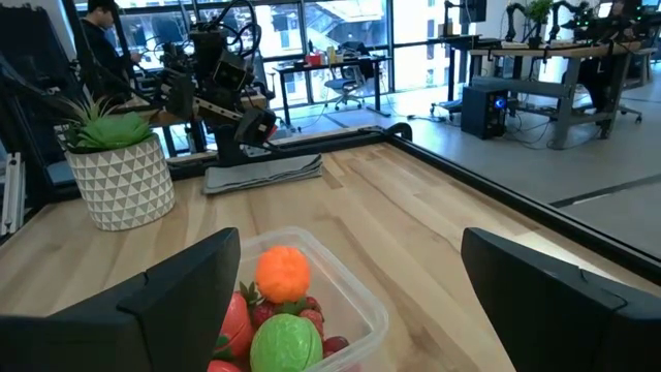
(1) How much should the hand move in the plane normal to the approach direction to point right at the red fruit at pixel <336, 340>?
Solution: left: 0.5 centimetres; down: 15.8 centimetres
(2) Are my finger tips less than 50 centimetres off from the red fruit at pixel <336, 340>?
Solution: yep
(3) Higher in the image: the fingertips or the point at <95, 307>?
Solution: the fingertips
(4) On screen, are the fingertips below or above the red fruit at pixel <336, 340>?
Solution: above
